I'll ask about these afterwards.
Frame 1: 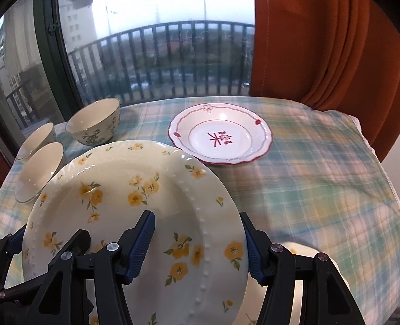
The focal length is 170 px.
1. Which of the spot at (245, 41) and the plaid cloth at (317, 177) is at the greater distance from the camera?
the spot at (245, 41)
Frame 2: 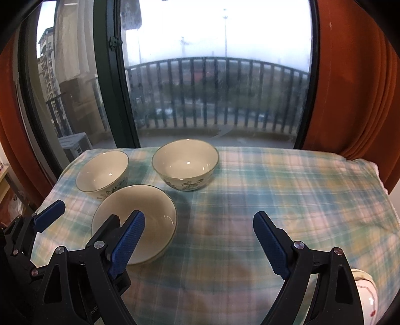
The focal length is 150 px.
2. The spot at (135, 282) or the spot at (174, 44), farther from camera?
the spot at (174, 44)
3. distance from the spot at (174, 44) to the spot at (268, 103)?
38.4 cm
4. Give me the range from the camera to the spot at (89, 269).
4.6 cm
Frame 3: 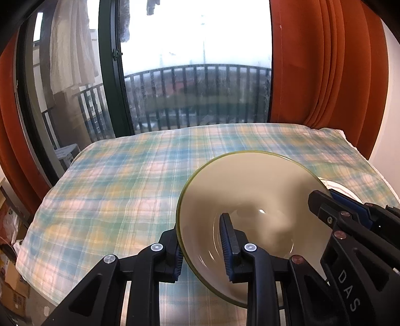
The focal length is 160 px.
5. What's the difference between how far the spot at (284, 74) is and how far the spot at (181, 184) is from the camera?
15.7 cm
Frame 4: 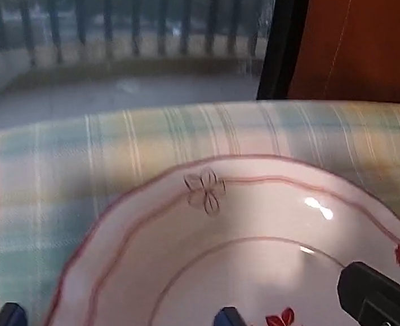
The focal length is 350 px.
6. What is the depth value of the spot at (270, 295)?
15.3 cm
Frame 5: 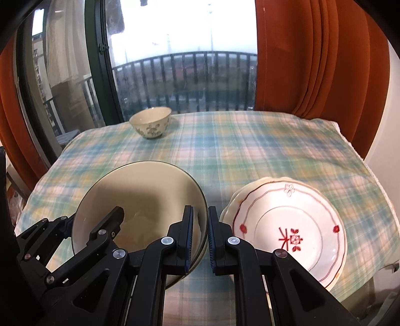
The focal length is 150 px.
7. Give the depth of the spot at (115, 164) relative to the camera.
35.8 cm
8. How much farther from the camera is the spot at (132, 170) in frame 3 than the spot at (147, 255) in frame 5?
32.3 cm
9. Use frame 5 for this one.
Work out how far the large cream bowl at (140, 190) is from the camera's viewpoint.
16.3 cm
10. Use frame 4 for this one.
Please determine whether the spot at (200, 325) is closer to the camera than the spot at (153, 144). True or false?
true
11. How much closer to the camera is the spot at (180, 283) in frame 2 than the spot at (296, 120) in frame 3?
40.8 cm
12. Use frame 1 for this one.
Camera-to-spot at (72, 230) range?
10.3 cm
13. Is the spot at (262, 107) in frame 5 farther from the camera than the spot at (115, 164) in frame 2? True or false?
true
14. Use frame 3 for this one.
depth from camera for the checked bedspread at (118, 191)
32.0 cm
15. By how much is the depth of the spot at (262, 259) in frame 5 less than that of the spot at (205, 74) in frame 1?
44.7 cm
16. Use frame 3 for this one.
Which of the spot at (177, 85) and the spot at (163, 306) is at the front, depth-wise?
the spot at (163, 306)
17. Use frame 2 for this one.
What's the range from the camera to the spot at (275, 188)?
30.5 cm
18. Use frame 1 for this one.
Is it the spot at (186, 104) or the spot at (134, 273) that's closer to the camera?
the spot at (134, 273)
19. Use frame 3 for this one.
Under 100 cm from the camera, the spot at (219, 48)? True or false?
true
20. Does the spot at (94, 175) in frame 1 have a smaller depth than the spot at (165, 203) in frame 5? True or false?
true
